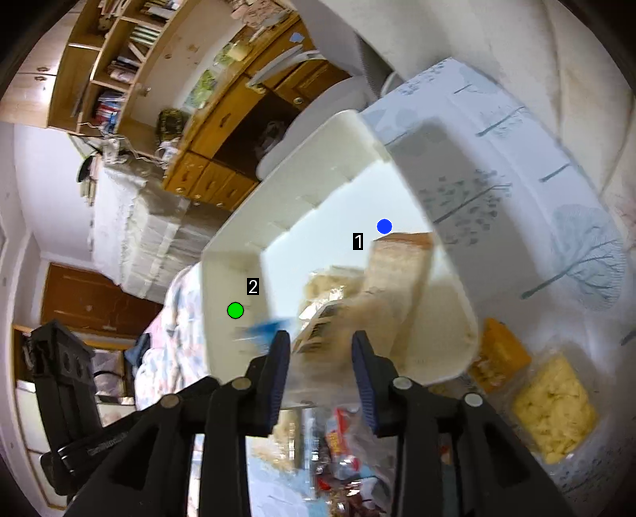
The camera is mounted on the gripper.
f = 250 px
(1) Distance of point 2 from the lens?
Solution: 36.7 centimetres
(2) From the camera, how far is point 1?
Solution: 25.3 centimetres
